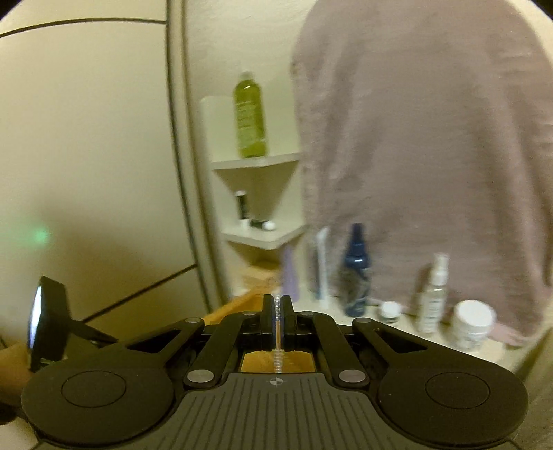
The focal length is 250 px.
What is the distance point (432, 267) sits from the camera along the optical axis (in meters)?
0.326

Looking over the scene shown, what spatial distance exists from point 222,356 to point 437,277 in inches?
12.78

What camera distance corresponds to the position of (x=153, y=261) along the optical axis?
1.783 ft

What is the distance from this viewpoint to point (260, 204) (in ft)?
1.674

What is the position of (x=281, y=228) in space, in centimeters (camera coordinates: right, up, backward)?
(1.0, 1.6, -45.5)

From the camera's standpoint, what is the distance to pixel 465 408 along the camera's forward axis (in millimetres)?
35

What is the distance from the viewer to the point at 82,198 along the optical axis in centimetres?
39.8

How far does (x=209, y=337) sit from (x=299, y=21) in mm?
470

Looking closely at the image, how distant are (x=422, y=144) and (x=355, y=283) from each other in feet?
0.738

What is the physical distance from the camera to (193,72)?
1.641ft

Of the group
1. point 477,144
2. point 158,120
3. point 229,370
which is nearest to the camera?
point 229,370

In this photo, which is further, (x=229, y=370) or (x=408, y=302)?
(x=408, y=302)

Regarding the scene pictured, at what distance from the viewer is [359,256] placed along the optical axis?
367 millimetres

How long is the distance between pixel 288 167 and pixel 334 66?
193 millimetres

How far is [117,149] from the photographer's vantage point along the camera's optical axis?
43.7cm

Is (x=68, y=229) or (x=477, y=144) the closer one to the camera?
(x=477, y=144)

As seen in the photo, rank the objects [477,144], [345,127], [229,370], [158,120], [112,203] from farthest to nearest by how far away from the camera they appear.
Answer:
[158,120], [112,203], [345,127], [477,144], [229,370]

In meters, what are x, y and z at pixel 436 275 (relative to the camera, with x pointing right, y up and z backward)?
(0.214, -0.050, -0.294)

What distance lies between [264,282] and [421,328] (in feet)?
0.951

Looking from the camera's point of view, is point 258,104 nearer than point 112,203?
Yes

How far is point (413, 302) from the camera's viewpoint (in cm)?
35.8

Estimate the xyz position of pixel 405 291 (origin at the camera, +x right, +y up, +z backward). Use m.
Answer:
(0.206, -0.084, -0.364)

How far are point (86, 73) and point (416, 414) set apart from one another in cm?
63.2
